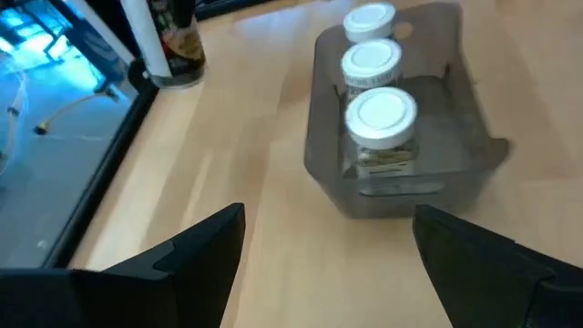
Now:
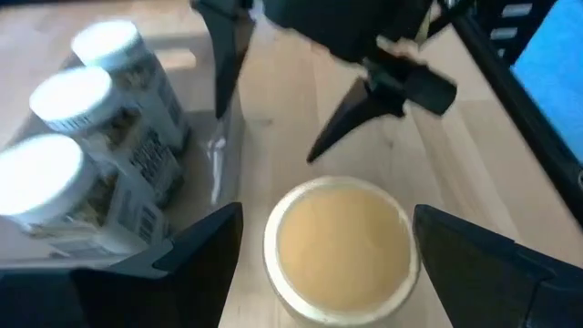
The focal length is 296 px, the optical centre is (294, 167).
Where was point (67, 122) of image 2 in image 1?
[377, 79]
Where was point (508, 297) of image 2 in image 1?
on the gripper
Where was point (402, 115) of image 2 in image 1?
out of view
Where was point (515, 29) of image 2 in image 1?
out of view
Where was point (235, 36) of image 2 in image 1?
out of view
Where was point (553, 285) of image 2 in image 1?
on the gripper
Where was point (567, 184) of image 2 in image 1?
out of view
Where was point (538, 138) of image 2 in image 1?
out of view
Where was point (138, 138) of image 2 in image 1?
hidden
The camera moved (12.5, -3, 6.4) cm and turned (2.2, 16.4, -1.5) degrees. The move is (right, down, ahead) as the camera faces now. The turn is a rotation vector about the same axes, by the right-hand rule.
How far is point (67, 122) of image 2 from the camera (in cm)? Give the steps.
In image 1: (377, 79)
Lens distortion: small
With the camera's turn undone = (377, 79) rotated by (-2.2, -16.4, 1.5) degrees = (292, 95)
Parallax in x = 292 - 67 = 225 px
Pixels from centre = 292 - 294 = -2 px
Depth = (focal length * move right - pixels from centre * move ahead) / parallax = (296 * 12.5 - (-2) * 6.4) / 225 = (3700 - (-12.8)) / 225 = 3712.8 / 225 = 16.5 cm
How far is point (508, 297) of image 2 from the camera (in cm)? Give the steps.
In image 1: it moves with the camera, so can't triangulate
Depth by eye ≈ 6.3 cm
